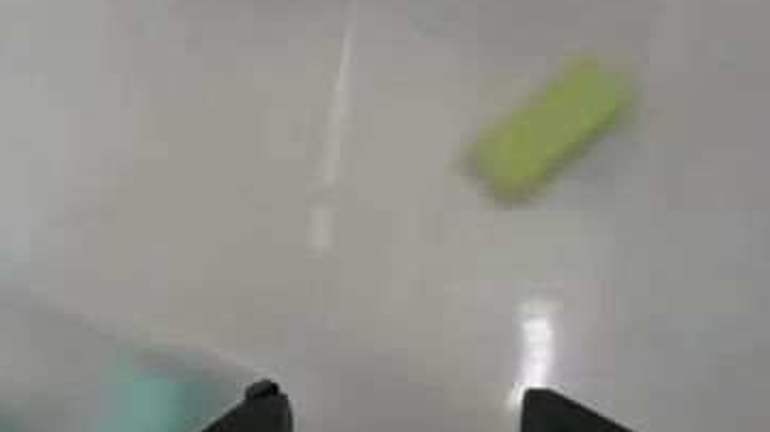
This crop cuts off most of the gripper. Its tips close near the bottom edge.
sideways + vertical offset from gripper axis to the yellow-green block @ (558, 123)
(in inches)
Shift 2.9 in right and 1.0 in up.
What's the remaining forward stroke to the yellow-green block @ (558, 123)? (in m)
The yellow-green block @ (558, 123): 0.190 m.
